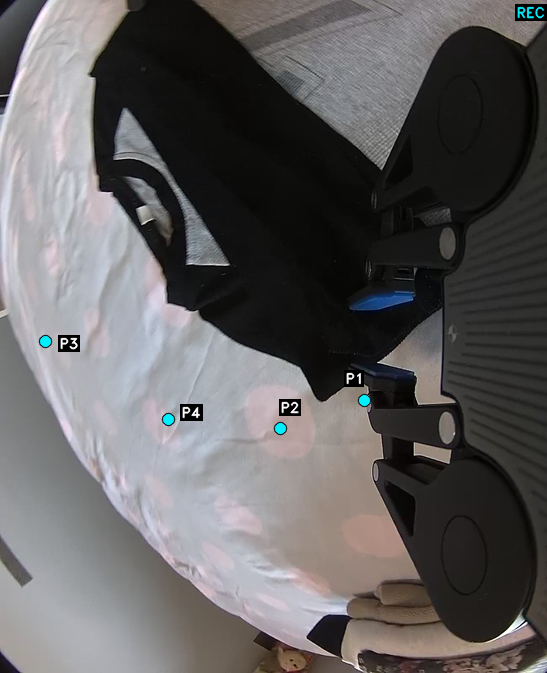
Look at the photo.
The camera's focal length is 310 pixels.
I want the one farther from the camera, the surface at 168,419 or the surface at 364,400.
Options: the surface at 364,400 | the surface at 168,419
the surface at 168,419
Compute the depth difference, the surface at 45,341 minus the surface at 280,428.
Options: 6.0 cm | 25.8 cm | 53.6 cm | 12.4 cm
25.8 cm
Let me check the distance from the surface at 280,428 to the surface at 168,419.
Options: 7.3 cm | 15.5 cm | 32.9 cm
15.5 cm
